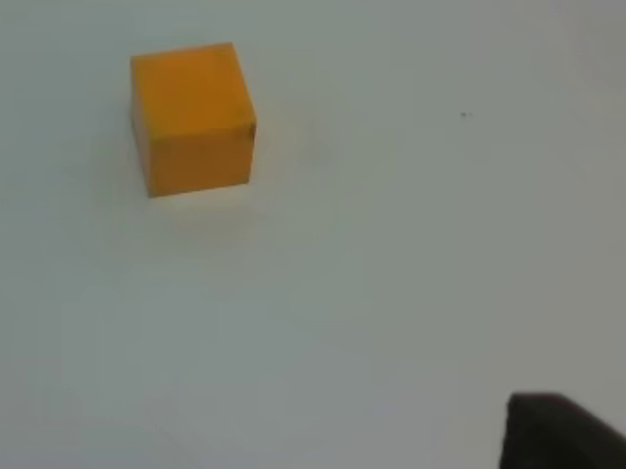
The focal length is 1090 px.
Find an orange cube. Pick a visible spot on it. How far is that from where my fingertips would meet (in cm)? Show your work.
Where the fingertips would meet: at (182, 430), depth ≈ 12.4 cm
Orange cube: at (193, 118), depth ≈ 40.3 cm
Ahead = object depth - fingertip depth = 40.3 - 12.4 = 27.9 cm
Right of the fingertips ≈ 1.2 cm
Down from the fingertips ≈ -4.7 cm
Total distance = √(ahead² + right² + down²) = √(27.9² + 1.2² + (-4.7)²) = 28.3 cm
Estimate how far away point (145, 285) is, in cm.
40.5
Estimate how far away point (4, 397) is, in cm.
37.8
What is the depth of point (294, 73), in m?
0.468
